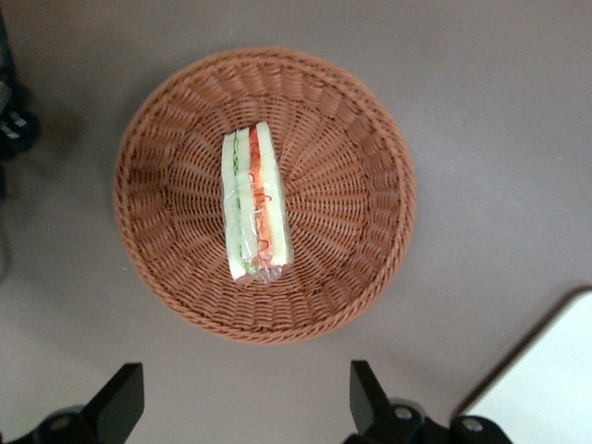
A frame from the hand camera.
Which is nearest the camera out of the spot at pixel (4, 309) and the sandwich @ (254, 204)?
The sandwich @ (254, 204)
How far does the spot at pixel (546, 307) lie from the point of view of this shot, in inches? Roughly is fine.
17 inches
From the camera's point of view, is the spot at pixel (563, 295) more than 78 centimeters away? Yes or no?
No
